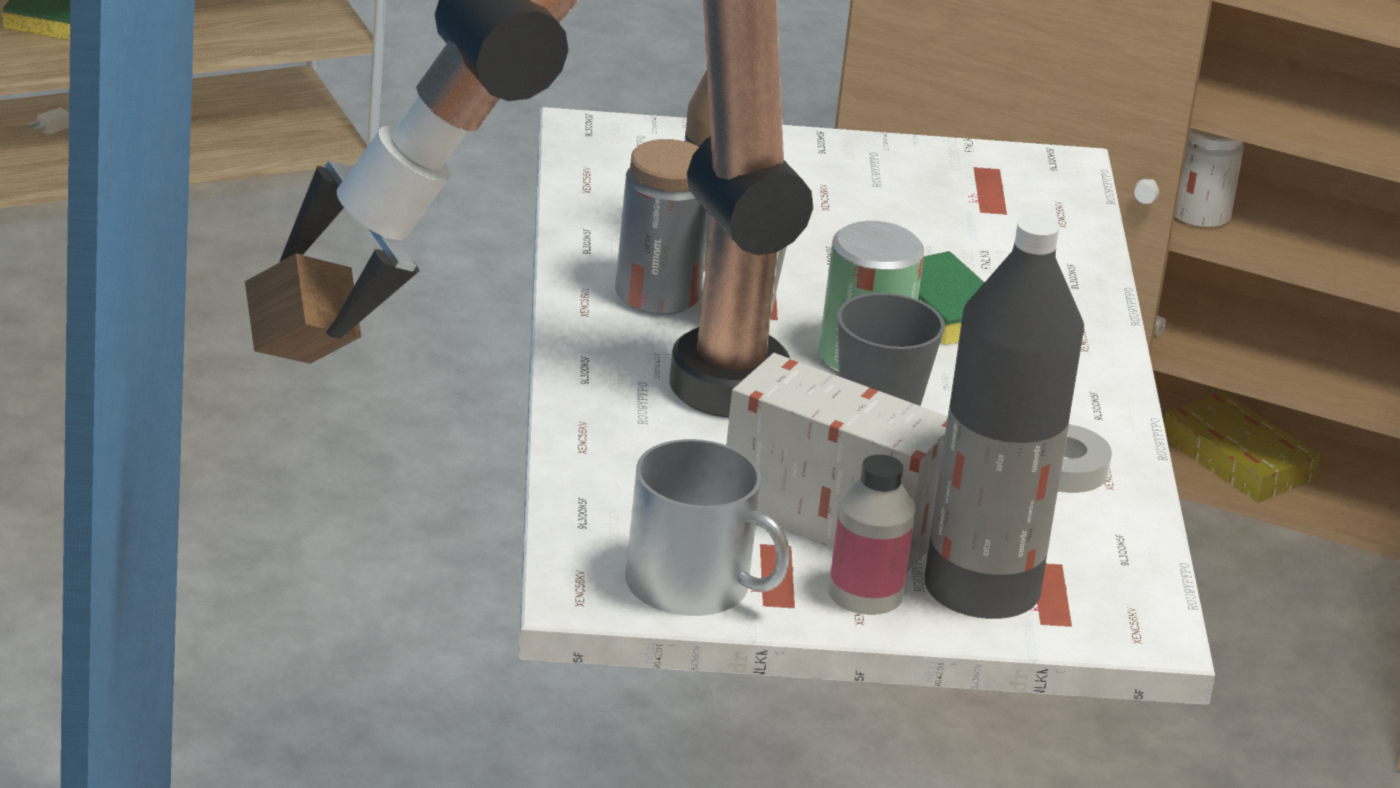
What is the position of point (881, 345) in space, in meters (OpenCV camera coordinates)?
(0.140, -0.037, 3.204)

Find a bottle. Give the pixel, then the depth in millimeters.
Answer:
(872,539), 3024 millimeters

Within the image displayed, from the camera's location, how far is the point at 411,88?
5518 millimetres

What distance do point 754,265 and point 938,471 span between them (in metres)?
0.241

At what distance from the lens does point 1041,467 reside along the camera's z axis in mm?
3007

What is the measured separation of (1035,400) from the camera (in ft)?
9.744

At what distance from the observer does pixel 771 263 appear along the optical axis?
10.598 ft

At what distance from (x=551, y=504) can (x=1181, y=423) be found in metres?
1.865

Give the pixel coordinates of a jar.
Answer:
(660,231)

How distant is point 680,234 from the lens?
3352mm

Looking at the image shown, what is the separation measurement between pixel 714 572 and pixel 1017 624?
23.2 cm

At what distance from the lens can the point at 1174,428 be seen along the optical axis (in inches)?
192.67

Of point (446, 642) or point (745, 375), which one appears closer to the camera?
point (745, 375)

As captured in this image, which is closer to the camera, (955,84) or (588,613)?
(588,613)

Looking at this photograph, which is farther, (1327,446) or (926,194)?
(1327,446)

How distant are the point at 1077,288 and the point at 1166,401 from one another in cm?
151.5

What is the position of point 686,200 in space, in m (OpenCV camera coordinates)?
(-0.011, -0.155, 3.337)

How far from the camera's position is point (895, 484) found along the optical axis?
3018mm

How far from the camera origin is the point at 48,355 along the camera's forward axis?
4873 mm
